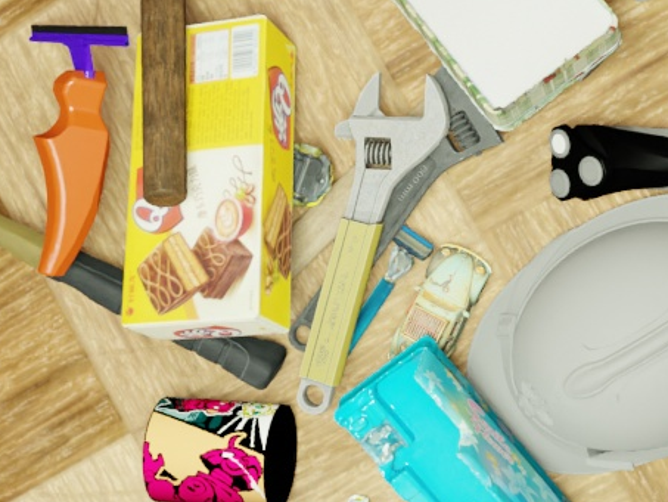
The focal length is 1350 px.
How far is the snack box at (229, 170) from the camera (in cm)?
100.4
